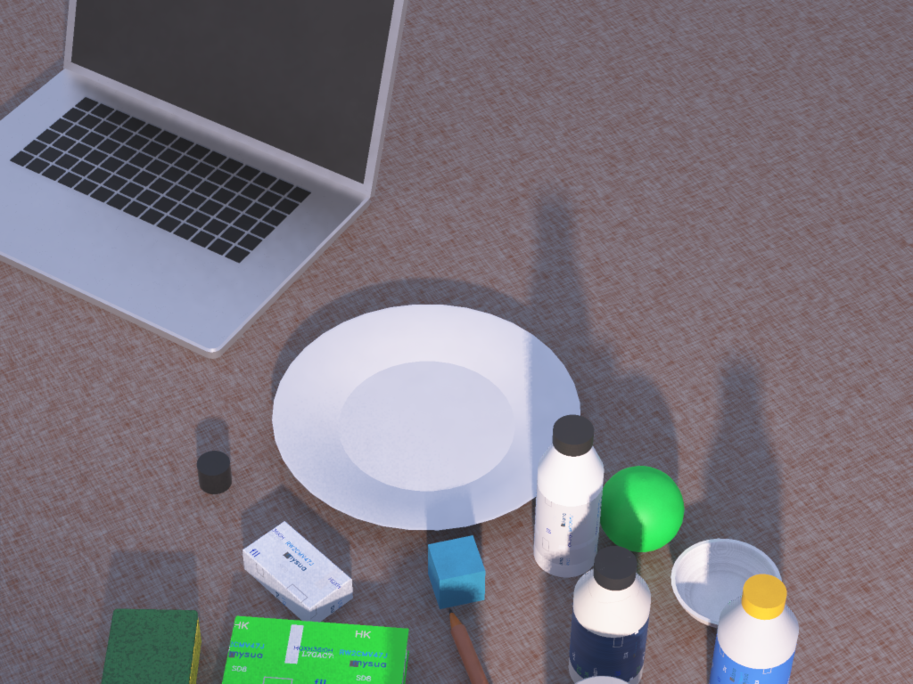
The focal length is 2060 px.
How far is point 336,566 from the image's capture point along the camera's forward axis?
5.126ft

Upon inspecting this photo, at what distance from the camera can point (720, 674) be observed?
1463mm

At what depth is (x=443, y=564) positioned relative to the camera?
1551 millimetres

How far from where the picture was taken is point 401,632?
1515 millimetres

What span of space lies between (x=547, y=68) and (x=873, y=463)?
0.576 metres

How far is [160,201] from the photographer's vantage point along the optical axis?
187.4cm

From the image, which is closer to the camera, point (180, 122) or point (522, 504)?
point (522, 504)

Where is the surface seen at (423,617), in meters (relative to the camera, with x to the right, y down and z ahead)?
(-0.025, 0.209, 1.560)

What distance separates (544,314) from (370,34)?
293 mm

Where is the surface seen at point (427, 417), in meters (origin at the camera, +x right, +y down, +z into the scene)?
(-0.024, 0.062, 1.700)

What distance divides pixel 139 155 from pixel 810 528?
0.721 m

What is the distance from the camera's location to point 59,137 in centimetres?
193.9

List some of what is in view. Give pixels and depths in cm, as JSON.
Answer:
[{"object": "bottle", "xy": [568, 500], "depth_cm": 152.3}, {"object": "cylinder", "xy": [214, 472], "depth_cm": 163.1}]

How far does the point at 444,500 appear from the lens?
1631mm

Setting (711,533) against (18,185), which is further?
(18,185)

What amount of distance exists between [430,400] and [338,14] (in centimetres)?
36.8

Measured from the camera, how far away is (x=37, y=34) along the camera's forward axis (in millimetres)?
2072
